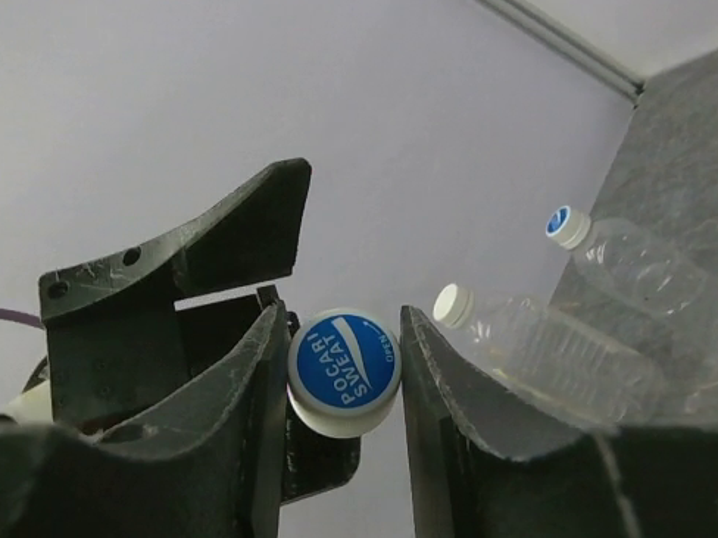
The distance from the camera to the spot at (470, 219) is 0.88 m.
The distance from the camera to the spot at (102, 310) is 0.23 m.
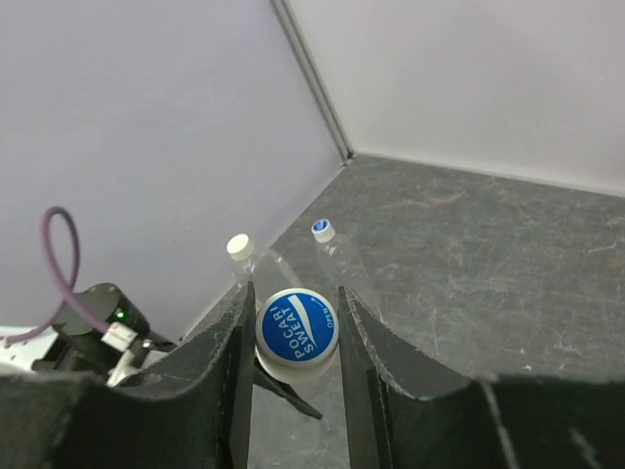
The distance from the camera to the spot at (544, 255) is 0.69 m.
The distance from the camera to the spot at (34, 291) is 0.75 m.
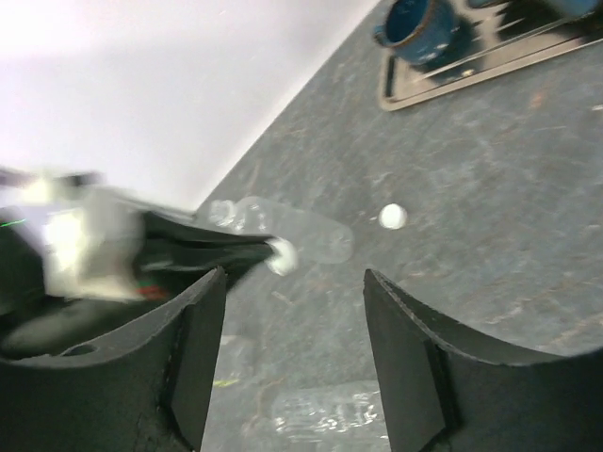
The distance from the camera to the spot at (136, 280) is 0.25 m.
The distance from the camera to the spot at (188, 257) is 0.26 m.
